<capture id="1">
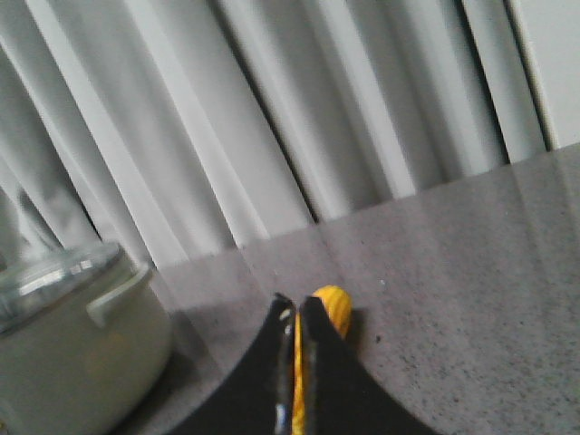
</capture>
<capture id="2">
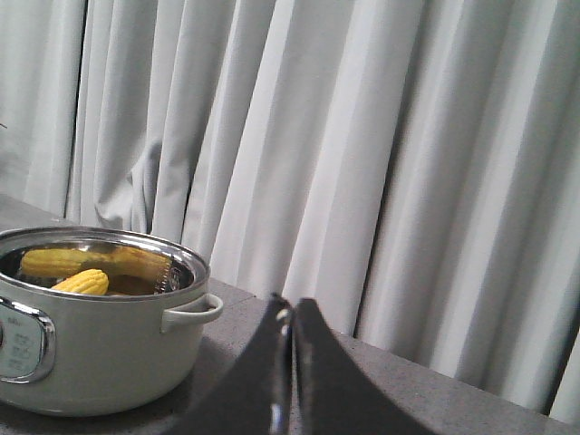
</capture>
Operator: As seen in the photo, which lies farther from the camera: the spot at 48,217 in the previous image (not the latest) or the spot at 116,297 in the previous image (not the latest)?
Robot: the spot at 48,217 in the previous image (not the latest)
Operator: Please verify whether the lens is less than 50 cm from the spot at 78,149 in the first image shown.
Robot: no
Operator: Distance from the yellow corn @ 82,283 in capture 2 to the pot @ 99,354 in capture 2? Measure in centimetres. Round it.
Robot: about 14 cm
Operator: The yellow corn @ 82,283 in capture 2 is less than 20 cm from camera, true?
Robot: no
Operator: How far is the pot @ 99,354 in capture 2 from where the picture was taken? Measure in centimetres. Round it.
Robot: about 41 cm
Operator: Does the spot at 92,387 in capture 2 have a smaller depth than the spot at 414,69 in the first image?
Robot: yes
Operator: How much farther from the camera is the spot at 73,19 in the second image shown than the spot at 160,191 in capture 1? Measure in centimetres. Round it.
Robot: 27 cm
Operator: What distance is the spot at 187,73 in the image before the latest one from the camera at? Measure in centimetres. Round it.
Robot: about 67 cm
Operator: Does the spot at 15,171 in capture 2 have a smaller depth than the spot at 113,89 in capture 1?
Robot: no
